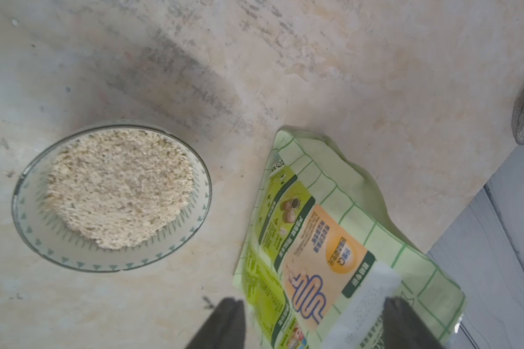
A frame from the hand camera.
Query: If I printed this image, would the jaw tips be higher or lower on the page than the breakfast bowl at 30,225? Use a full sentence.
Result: In the image, the jaw tips appear lower than the breakfast bowl at 30,225.
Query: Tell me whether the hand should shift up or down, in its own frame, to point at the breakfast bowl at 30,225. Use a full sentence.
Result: In gripper coordinates, pointing straight at the breakfast bowl at 30,225 requires the gripper to move down.
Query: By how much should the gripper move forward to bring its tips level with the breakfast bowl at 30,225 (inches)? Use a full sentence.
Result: The along-axis distance from the fingertips to the breakfast bowl at 30,225 works out to 3.2 in.
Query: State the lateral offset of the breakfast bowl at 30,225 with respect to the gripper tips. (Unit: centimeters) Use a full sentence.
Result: For the fingers to line up with the breakfast bowl at 30,225, the hand should shift 17.3 cm to the left.
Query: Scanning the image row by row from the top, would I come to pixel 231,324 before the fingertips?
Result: No.
